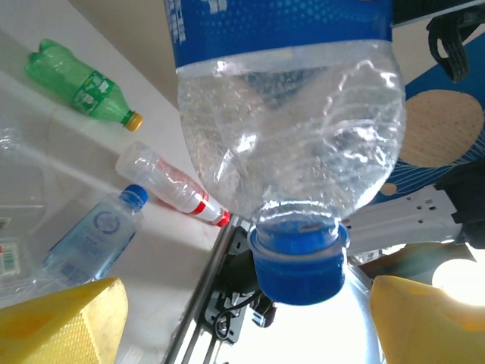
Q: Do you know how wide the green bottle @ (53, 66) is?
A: The true width of the green bottle @ (53, 66) is 59 millimetres.
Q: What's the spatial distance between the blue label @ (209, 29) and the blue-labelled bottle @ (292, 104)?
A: A straight line from the blue label @ (209, 29) to the blue-labelled bottle @ (292, 104) would be 22 millimetres long.
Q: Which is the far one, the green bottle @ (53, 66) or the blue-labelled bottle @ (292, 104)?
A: In this photo, of the green bottle @ (53, 66) and the blue-labelled bottle @ (292, 104), the more distant one is the green bottle.
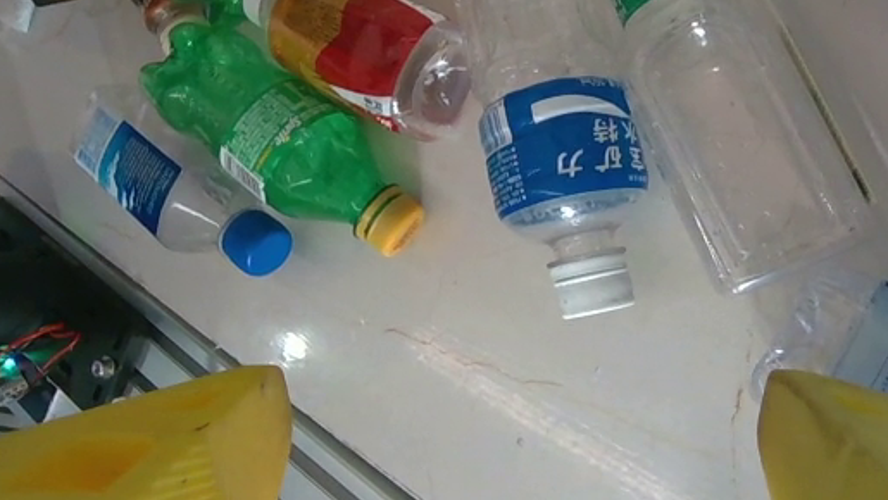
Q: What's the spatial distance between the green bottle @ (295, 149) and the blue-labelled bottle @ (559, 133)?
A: A straight line from the green bottle @ (295, 149) to the blue-labelled bottle @ (559, 133) would be 136 millimetres long.
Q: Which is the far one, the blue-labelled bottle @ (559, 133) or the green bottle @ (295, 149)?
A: In this photo, of the blue-labelled bottle @ (559, 133) and the green bottle @ (295, 149), the more distant one is the green bottle.
